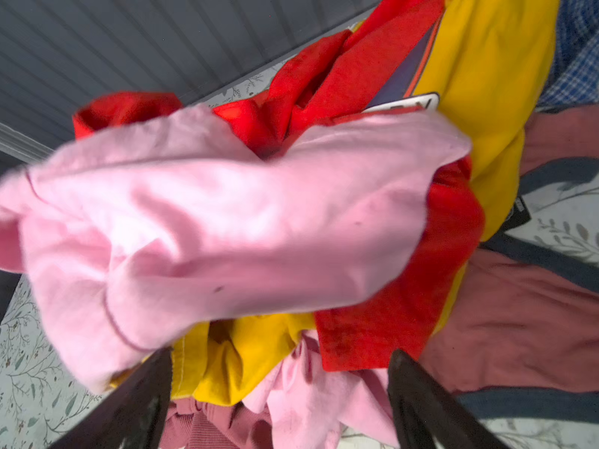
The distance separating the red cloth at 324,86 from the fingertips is 18.7 cm.
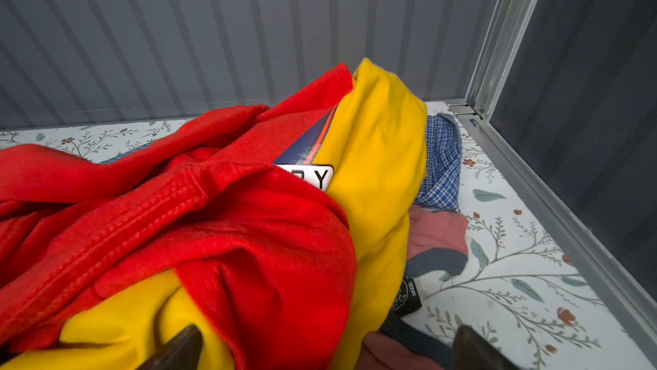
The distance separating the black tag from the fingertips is 11.7 cm.
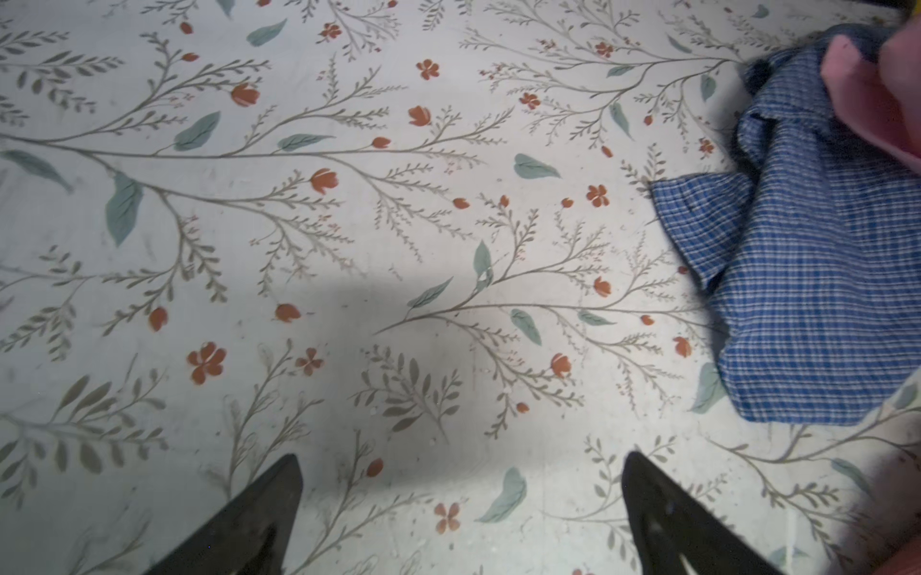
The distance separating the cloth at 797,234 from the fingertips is 24.3 cm.
